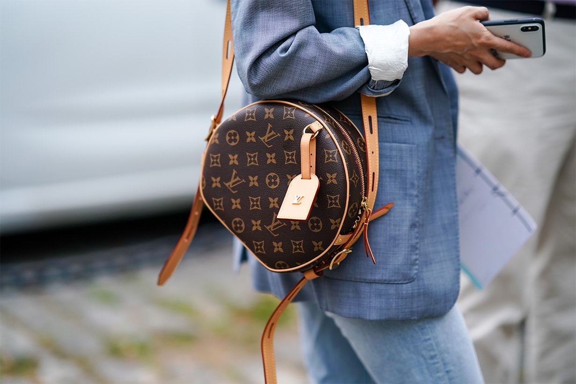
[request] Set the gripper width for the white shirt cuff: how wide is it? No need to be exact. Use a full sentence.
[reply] The span of the white shirt cuff from edge to edge is 6 centimetres.
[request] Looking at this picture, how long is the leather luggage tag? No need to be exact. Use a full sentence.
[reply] In the real world, the longest dimension of the leather luggage tag is about 7 centimetres.
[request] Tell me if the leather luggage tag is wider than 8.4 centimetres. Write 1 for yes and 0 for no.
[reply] 0
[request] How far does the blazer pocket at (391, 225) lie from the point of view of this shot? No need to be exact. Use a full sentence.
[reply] In this image, the depth of the blazer pocket at (391, 225) is roughly 115 centimetres.
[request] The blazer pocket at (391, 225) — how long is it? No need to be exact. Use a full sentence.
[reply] Measured along its longest side, the blazer pocket at (391, 225) is about 20 centimetres.
